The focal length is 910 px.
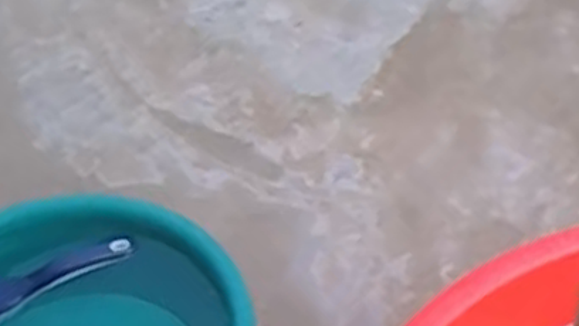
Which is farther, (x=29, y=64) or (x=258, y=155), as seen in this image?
(x=29, y=64)

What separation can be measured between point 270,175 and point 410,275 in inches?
8.17

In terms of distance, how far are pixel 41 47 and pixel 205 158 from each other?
12.54 inches

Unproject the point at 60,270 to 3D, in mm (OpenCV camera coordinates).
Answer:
(-209, 99, 849)

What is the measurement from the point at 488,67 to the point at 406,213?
0.822 feet

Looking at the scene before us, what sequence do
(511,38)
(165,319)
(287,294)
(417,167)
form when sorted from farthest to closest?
(511,38)
(417,167)
(287,294)
(165,319)

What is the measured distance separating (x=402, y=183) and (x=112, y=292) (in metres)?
0.347

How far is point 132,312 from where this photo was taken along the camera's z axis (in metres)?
0.835

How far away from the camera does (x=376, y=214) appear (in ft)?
3.207

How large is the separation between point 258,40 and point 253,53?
1.09 inches

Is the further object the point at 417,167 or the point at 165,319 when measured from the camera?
the point at 417,167

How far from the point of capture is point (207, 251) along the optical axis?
79.1 cm

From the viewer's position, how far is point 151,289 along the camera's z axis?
830mm

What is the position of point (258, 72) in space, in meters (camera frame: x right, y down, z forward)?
(-0.037, -0.113, 1.157)

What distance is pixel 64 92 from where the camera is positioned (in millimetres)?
1181

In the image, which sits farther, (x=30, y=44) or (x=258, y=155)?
(x=30, y=44)

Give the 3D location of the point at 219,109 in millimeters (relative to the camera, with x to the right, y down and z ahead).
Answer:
(-85, -65, 1131)

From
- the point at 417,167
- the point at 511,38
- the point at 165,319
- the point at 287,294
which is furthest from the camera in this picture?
the point at 511,38

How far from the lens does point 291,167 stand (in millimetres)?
1037

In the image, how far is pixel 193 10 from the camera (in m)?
1.273

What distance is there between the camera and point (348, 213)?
98.4 cm

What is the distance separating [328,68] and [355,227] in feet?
0.876

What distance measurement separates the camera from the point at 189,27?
4.103ft
